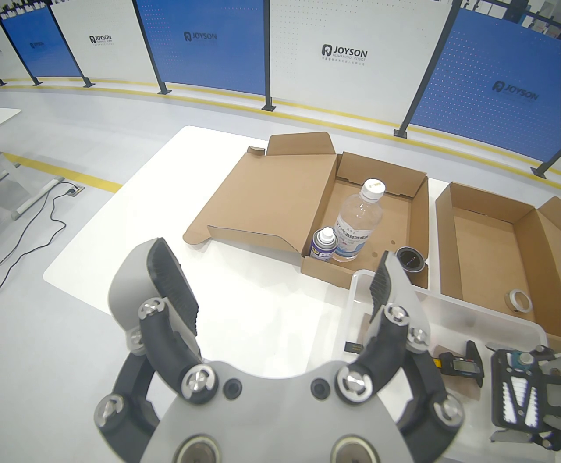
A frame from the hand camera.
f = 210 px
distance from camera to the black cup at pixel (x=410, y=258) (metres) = 0.37
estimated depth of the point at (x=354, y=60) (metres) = 1.81
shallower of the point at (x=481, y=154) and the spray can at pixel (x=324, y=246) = spray can at pixel (x=324, y=246)
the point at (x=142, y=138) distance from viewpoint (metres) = 2.05
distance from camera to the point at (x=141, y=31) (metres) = 2.16
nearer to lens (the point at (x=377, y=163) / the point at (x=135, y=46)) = point at (x=377, y=163)
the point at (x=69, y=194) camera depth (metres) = 1.64
